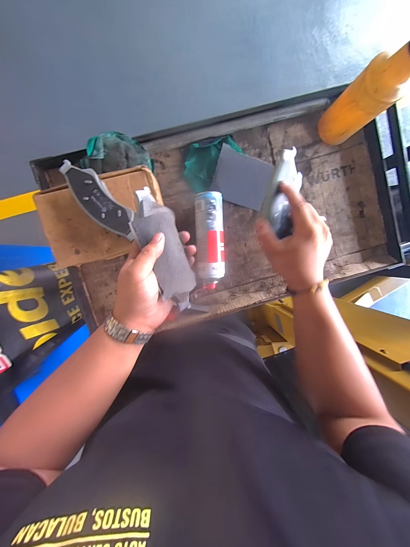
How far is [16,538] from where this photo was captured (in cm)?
13.9

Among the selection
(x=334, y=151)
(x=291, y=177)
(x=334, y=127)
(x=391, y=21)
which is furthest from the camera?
(x=391, y=21)

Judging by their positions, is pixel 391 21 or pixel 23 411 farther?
pixel 391 21

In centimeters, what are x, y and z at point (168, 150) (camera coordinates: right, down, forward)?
(-8.8, -29.5, 49.0)

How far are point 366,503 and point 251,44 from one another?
6.287 feet

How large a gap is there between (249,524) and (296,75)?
1.847m

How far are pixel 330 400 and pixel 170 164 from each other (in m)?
0.570

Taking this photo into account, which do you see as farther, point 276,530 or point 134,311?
point 134,311

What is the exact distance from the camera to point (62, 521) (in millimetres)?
145

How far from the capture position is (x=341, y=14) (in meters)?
1.259

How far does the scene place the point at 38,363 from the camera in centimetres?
50.0

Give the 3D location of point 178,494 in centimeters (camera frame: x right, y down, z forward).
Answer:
(-2.1, 17.5, 16.2)

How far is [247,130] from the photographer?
502mm

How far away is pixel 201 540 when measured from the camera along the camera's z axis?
13.9cm

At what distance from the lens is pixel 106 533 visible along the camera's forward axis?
13.8 cm

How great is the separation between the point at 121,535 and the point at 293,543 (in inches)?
4.49

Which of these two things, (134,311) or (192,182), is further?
(192,182)

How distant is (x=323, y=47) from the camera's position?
1258 mm

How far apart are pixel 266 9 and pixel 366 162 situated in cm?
144.5

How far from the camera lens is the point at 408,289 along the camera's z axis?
130.7 cm

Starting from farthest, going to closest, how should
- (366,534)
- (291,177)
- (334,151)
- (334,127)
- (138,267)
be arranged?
(334,151) > (334,127) > (291,177) > (138,267) > (366,534)

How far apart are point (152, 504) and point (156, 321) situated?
16.9 cm

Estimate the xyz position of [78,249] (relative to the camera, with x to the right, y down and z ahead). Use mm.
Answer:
(-262, -50, 424)
